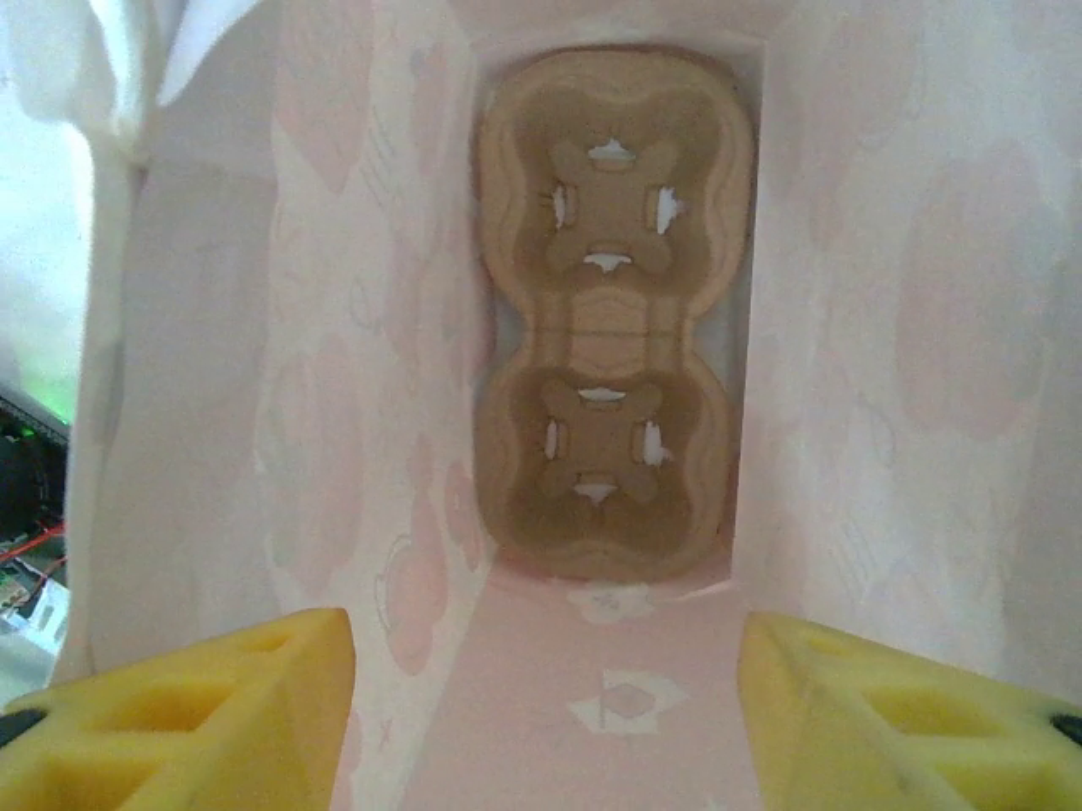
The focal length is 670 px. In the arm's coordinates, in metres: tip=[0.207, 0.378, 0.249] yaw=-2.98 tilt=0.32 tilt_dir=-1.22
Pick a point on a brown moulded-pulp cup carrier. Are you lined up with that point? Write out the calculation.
Brown moulded-pulp cup carrier: at (609, 321)
Spot straight below the gripper: (574, 405)
Offset right in the image: about 0.014 m
Offset up in the image: about 0.040 m
Image right, in the arm's axes = (cos(yaw), sin(yaw)) = (cos(-2.98), sin(-2.98)) = (-0.987, -0.161)
Image up, in the arm's axes = (-sin(yaw), cos(yaw)) = (0.161, -0.987)
Move = offset right * image right + offset up * image up = 0.014 * (-0.987, -0.161) + 0.040 * (0.161, -0.987) = (-0.007, -0.042) m
Goal = tip + move = (0.207, 0.378) + (-0.007, -0.042) = (0.200, 0.336) m
Distance to move = sqrt((-0.007)^2 + (-0.042)^2) = 0.043 m
Lined up (within 0.02 m)? 0.043 >= 0.02, so no
